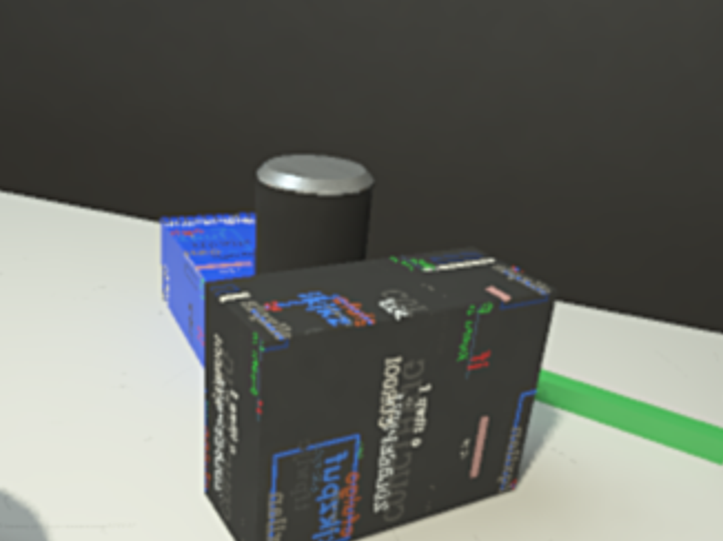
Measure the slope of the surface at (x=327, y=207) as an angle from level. 90 deg
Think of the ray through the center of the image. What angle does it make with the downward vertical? 70 deg
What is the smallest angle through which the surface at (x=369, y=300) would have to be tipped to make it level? 0 deg
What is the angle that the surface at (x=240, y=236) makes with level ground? 0 deg
